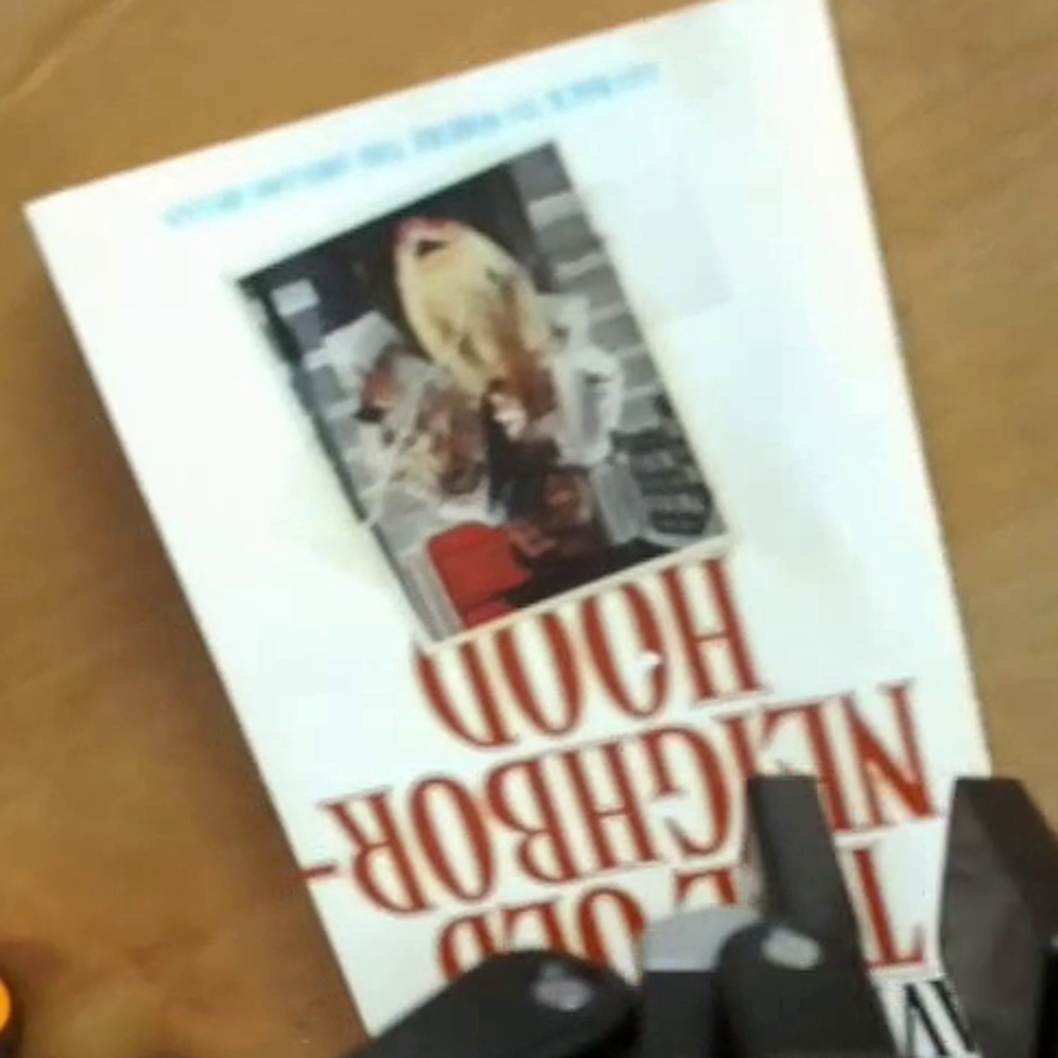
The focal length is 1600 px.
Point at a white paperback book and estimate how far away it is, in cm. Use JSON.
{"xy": [479, 313], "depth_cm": 21.6}
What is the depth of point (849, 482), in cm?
21.7
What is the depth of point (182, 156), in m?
0.229
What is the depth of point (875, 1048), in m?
0.113
